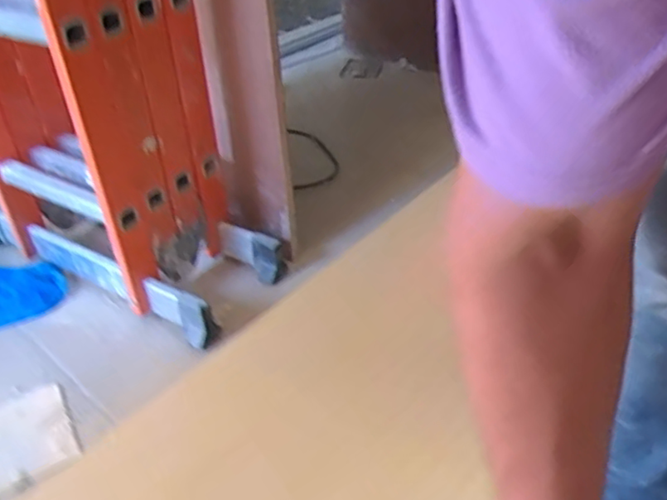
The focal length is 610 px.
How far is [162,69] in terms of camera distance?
34.83 inches

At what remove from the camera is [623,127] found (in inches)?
9.31

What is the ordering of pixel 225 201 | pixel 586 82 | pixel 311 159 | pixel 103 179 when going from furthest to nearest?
pixel 311 159
pixel 225 201
pixel 103 179
pixel 586 82

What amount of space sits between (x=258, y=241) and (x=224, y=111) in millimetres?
240

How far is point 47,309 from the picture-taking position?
40.11 inches

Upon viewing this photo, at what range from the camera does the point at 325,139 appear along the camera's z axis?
156.8 cm

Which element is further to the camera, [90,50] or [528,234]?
[90,50]

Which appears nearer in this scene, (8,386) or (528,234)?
(528,234)

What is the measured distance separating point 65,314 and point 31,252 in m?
0.149

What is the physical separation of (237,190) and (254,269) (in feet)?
0.562

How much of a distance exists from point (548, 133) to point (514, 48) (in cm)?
3.6

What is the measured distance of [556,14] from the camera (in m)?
0.208

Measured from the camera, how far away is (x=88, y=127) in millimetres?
816

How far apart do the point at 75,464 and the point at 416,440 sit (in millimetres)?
433

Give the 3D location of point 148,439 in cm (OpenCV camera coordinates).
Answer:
(-24.1, 24.8, 78.6)

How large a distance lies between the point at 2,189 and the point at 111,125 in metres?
0.296

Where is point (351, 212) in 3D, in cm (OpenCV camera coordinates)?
(3.9, -8.2, 132.6)

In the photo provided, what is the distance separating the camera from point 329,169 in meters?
1.346

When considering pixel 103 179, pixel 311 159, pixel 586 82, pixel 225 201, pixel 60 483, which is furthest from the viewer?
pixel 311 159

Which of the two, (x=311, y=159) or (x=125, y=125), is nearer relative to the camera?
(x=125, y=125)

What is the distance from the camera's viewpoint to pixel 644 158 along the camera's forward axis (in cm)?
25.0

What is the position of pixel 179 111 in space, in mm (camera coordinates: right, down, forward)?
(-246, -221, 962)

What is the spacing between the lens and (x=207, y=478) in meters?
0.757
